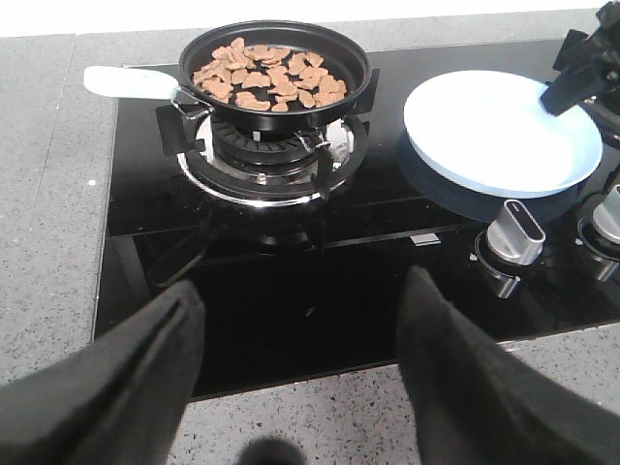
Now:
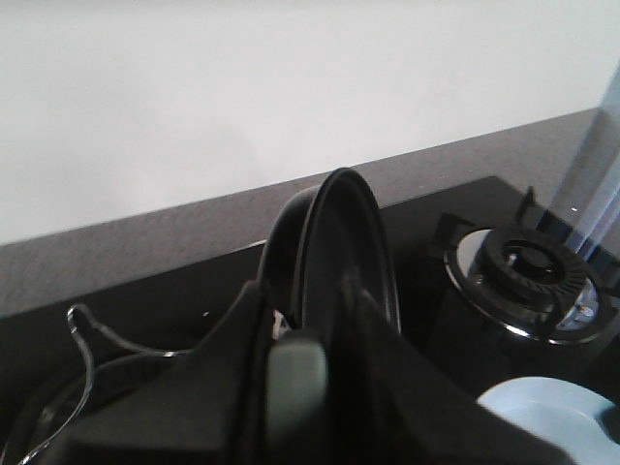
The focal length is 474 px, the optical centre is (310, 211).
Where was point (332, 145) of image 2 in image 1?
out of view
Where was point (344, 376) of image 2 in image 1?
on the gripper
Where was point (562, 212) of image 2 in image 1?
out of view
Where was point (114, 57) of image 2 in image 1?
out of view
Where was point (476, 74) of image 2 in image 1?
out of view
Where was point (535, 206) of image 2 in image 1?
out of view
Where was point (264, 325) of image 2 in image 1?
on the gripper
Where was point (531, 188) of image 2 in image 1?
out of view
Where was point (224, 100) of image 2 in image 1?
out of view
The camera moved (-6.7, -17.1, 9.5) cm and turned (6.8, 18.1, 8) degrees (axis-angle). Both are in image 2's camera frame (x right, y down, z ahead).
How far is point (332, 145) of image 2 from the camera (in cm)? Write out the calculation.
In image 1: out of view, so can't triangulate
Depth ≈ 66.1 cm
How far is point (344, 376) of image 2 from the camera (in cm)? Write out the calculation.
In image 1: it moves with the camera, so can't triangulate
Depth ≈ 10.0 cm
